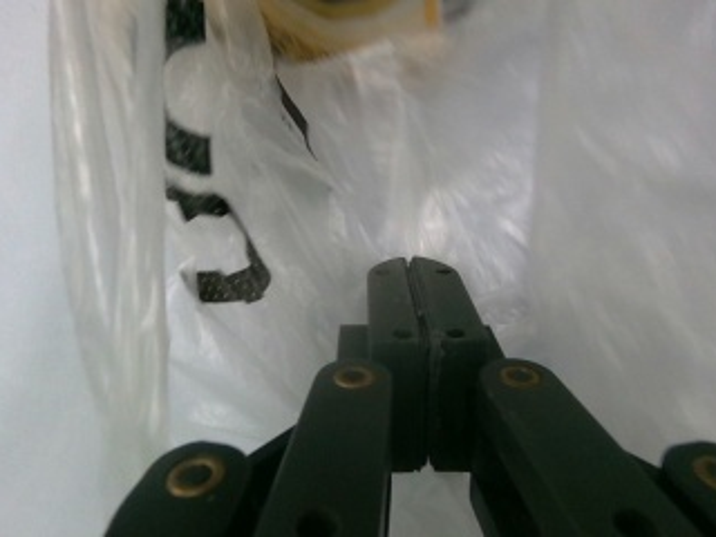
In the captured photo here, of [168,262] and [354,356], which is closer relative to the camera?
[354,356]

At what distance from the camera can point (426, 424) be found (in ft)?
0.27

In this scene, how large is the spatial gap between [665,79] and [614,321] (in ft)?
0.24

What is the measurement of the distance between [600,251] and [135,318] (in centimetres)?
12.6

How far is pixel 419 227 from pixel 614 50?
0.08m

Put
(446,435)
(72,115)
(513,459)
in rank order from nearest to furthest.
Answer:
(513,459) < (446,435) < (72,115)

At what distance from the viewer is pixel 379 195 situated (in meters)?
0.14

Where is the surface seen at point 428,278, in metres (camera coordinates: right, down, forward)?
(0.015, 0.002, 0.101)

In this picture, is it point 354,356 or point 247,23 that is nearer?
point 354,356

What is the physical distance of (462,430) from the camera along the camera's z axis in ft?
0.26

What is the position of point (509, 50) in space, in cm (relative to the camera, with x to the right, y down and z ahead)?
(4.5, -6.5, 14.4)

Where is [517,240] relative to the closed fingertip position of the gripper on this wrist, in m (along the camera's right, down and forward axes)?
(0.034, -0.015, 0.023)

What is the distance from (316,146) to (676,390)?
0.388 feet

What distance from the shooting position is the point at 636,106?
0.14 metres

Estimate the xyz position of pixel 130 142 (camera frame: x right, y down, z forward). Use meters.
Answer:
(-0.058, -0.032, 0.124)

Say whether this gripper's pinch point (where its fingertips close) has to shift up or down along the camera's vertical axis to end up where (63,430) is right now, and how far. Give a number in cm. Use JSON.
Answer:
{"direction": "down", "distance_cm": 3.2}

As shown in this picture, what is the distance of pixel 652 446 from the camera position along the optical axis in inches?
4.91

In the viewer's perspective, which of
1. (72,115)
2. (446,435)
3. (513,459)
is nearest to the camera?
(513,459)

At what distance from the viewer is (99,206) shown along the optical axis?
0.12 meters

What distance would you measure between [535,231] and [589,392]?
4.7 cm

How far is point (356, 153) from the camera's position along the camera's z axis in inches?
5.50

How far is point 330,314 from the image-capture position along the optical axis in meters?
0.13

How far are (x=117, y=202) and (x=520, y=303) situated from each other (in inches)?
4.36

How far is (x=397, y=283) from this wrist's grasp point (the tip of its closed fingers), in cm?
1.5

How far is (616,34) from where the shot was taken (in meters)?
0.14

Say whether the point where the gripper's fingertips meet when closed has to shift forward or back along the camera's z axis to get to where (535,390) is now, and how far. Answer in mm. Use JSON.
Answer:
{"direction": "back", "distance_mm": 45}
